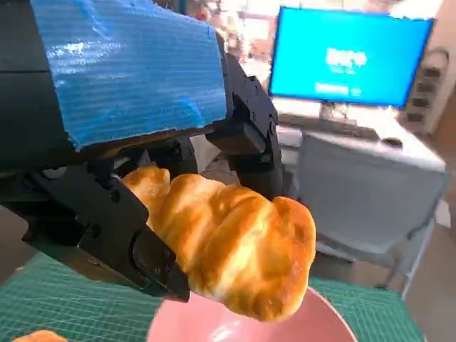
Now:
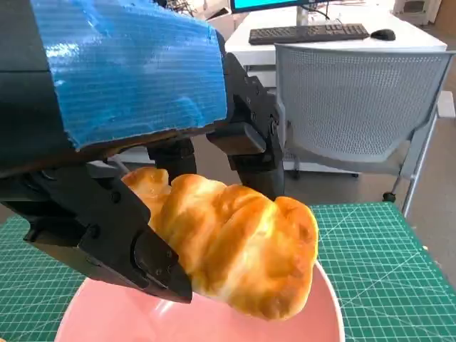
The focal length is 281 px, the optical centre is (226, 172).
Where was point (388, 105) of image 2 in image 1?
[392, 204]
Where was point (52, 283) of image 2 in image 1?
[100, 302]
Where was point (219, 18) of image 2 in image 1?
hidden
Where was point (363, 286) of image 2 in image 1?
out of view
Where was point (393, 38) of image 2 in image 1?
[401, 148]
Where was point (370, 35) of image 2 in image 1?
[381, 140]
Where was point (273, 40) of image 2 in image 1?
[299, 127]
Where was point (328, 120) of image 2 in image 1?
[337, 206]
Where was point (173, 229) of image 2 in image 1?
moved
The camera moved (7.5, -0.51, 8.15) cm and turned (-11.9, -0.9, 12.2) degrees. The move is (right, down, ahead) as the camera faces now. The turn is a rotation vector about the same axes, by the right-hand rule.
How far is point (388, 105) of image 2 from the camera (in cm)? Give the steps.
Same point in image 1: (392, 204)
Lens distortion: small
Corrected for the turn = (392, 204) rotated by (11.9, 0.9, -12.2) degrees = (397, 109)
Disparity in x = 397 − 388 = 9 px, too small to triangulate
Depth ≈ 81.1 cm
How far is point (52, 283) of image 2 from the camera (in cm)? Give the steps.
Same point in image 1: (100, 302)
Lens distortion: small
Corrected for the turn = (100, 302) rotated by (11.9, 0.9, -12.2) degrees = (136, 257)
Disparity in x = 136 − 52 = 84 px
Pixels from centre = 136 − 226 = -90 px
Depth = (focal length × move right − pixels from centre × move ahead) / disparity = (281 × 7.5 − (-90) × 8.15) / 84 = (2107.5 − (-733.5)) / 84 = 2841 / 84 = 33.8 cm
